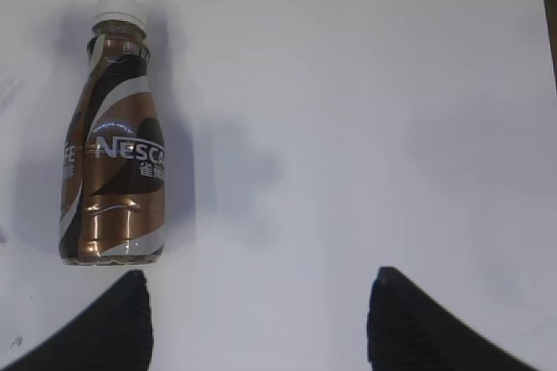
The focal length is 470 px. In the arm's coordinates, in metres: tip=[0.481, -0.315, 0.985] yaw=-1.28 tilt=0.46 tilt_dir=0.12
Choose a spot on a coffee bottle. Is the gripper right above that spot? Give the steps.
Coffee bottle: pixel (113, 191)
Going straight down, the gripper lands at: (227, 230)
Offset right in the picture: about -0.064 m
Offset up in the picture: about 0.026 m
Picture right, in the arm's axes = (cos(yaw), sin(yaw)) = (cos(-1.28), sin(-1.28)) = (0.287, -0.958)
Picture up, in the arm's axes = (-sin(yaw), cos(yaw)) = (0.958, 0.287)
Move = offset right * picture right + offset up * picture up = -0.064 * (0.287, -0.958) + 0.026 * (0.958, 0.287) = (0.007, 0.069) m
Target = tip + move = (0.481, -0.315) + (0.007, 0.069) = (0.488, -0.246) m
Length of the move = sqrt(0.007^2 + 0.069^2) = 0.069 m
Lined up (within 0.02 m)? 0.069 >= 0.02, so no
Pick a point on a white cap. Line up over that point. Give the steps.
White cap: pixel (113, 8)
Going straight down, the gripper lands at: (227, 230)
Offset right in the picture: about -0.071 m
Offset up in the picture: about 0.138 m
Picture right, in the arm's axes = (cos(yaw), sin(yaw)) = (cos(-1.28), sin(-1.28)) = (0.287, -0.958)
Picture up, in the arm's axes = (-sin(yaw), cos(yaw)) = (0.958, 0.287)
Move = offset right * picture right + offset up * picture up = -0.071 * (0.287, -0.958) + 0.138 * (0.958, 0.287) = (0.112, 0.108) m
Target = tip + move = (0.481, -0.315) + (0.112, 0.108) = (0.593, -0.207) m
Length of the move = sqrt(0.112^2 + 0.108^2) = 0.156 m
Lined up to begin with (within 0.02 m)? 0.156 >= 0.02, so no
